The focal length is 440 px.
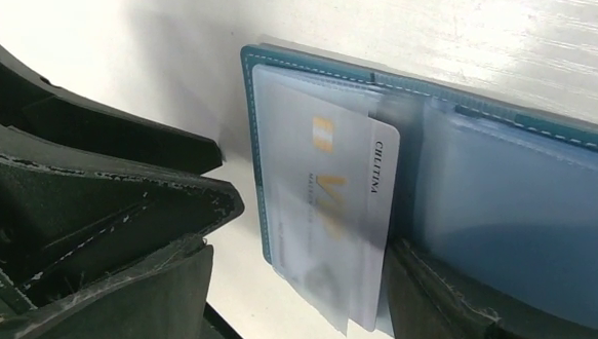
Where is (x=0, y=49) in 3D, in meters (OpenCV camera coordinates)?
(-0.123, -0.049, 0.184)

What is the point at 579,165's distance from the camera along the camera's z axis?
95 mm

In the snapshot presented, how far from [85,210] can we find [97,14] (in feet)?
0.521

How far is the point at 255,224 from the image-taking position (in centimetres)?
22.2

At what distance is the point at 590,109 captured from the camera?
9.6cm

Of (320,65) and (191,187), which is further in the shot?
(191,187)

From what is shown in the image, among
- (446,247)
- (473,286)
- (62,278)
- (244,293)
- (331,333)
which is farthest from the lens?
(244,293)

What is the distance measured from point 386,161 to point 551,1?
0.057 meters

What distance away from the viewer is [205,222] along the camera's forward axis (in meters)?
0.174

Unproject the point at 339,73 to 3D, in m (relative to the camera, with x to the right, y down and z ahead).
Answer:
(0.013, -0.030, 0.141)

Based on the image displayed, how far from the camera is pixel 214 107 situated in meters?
0.209

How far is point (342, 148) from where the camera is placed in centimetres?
14.1

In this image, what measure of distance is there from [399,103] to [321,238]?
0.064m

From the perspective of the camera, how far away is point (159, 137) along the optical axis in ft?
0.672

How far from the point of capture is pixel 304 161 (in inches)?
6.19

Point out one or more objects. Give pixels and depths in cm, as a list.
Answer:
- holder (570, 213): 9.9 cm

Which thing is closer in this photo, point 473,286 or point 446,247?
point 473,286
